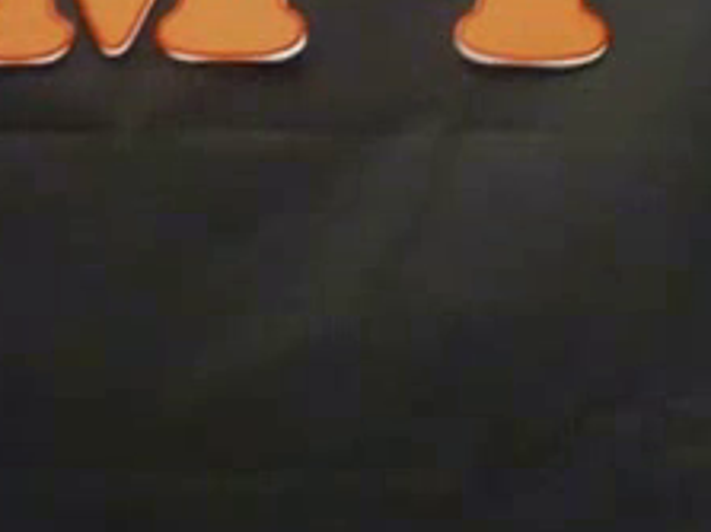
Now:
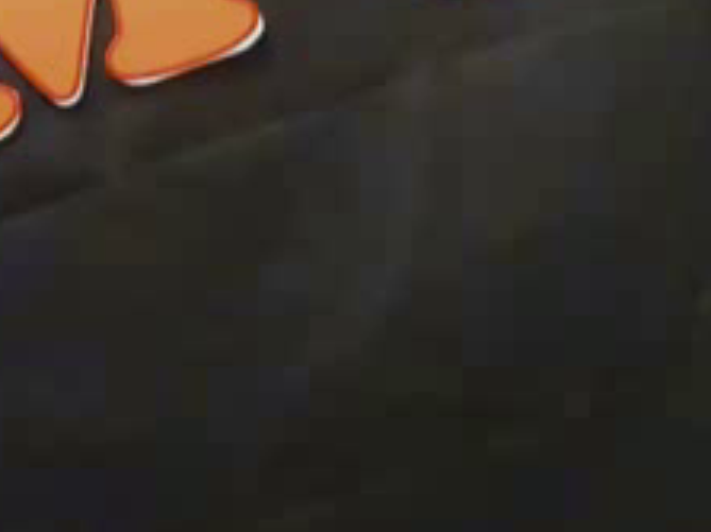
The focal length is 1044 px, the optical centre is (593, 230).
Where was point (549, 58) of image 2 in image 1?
[548, 159]
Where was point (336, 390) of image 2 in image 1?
[230, 381]
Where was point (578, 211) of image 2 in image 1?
[509, 298]
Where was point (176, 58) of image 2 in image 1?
[219, 47]
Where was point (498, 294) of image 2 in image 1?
[407, 347]
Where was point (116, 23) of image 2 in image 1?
out of view
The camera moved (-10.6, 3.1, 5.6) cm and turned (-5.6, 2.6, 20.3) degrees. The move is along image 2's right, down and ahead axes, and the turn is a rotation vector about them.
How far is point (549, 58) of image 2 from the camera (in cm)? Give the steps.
Same point in image 1: (548, 159)
Lens distortion: too large to triangulate
Estimated depth ≈ 103.5 cm
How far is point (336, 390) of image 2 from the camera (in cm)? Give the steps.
Same point in image 1: (230, 381)
Lens distortion: too large to triangulate
Estimated depth ≈ 97.4 cm
